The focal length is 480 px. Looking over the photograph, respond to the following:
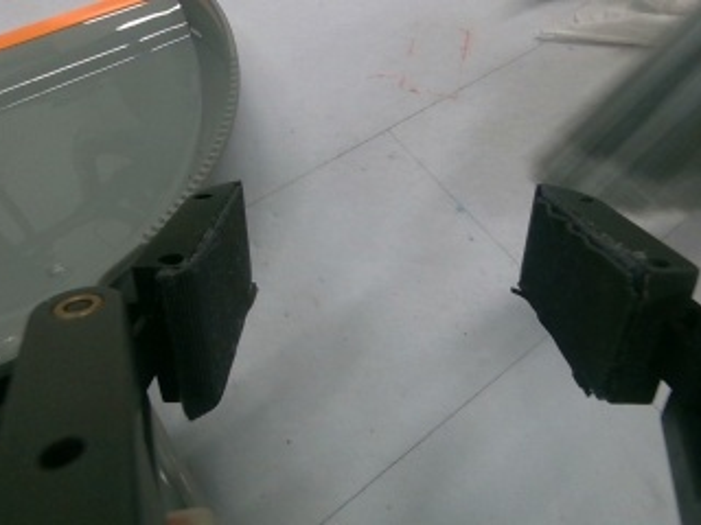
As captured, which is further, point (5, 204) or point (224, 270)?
point (5, 204)

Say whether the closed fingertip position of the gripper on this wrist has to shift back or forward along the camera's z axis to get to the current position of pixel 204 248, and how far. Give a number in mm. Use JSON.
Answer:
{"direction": "back", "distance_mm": 26}

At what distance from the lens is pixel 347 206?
165mm

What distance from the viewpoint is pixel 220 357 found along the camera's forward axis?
0.291 feet

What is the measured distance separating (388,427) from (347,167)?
3.58 inches

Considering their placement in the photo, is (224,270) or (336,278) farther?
(336,278)

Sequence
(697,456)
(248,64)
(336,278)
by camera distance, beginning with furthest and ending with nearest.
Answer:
(248,64) → (336,278) → (697,456)

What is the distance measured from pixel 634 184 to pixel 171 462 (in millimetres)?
178

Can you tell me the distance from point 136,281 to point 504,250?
11.8 cm

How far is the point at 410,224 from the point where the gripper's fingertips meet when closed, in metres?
0.057

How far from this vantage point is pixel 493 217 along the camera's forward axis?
0.540 ft

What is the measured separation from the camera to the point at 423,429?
0.132 meters

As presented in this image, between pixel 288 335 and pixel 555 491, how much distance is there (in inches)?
3.36

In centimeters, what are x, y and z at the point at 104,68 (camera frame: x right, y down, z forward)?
(-9.8, -7.7, 18.9)

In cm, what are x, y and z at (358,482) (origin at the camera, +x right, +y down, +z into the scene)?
(0.2, 5.8, 12.6)

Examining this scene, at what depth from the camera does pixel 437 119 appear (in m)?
0.184

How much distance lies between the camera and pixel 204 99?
0.181 meters

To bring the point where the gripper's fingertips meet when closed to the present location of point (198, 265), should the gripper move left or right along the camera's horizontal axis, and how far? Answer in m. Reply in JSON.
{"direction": "left", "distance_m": 0.032}

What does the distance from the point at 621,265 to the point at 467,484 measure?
0.077 metres

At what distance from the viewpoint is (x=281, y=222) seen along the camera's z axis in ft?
0.530

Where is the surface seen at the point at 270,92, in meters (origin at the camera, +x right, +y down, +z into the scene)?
(-0.031, -0.067, 0.188)

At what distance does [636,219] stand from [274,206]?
0.416 feet

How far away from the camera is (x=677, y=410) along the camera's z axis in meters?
0.074

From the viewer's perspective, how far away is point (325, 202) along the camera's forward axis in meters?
0.166

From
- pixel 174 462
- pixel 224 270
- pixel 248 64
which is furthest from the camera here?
pixel 248 64

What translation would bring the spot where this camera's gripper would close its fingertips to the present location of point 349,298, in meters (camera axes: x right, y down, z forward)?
(-0.007, 0.016, 0.042)

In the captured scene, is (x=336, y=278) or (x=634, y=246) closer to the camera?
(x=634, y=246)
